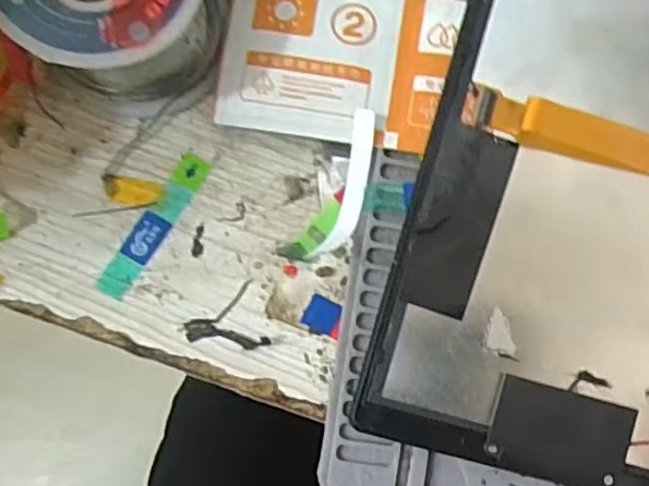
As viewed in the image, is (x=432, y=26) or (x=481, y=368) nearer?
(x=481, y=368)

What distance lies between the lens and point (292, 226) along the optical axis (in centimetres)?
20.2

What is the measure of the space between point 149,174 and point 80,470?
0.89 meters

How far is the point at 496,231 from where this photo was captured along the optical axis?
0.18 metres

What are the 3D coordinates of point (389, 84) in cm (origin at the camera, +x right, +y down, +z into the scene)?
(2.2, -4.7, 20.1)

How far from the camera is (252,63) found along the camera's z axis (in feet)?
0.69

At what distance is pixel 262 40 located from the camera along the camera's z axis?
0.21 metres

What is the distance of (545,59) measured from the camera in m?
0.18

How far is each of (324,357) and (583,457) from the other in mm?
82

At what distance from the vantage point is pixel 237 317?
0.20 m

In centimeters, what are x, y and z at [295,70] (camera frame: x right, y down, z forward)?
(-0.6, -5.0, 20.6)

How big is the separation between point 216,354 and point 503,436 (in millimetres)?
87

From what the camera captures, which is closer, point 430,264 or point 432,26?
point 430,264

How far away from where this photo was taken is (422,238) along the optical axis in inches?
7.04

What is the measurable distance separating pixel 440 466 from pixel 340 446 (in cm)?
3.0

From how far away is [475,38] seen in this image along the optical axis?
0.19 metres

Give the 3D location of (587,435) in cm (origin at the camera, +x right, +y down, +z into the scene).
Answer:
(7.3, 5.4, 15.9)

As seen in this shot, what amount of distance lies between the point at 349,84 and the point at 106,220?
82 mm

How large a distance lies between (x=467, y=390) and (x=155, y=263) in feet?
0.33

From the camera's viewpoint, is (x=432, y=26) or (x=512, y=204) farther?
(x=432, y=26)

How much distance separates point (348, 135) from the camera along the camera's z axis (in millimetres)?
198
